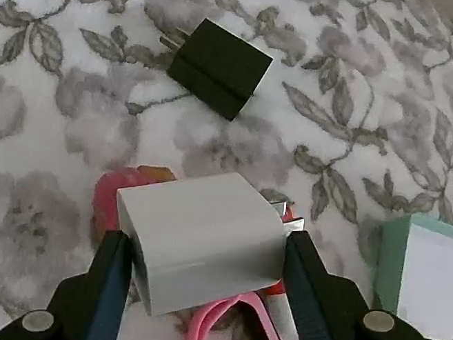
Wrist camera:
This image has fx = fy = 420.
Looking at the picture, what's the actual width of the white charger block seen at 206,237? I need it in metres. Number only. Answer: 0.041
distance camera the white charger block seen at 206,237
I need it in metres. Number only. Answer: 0.109
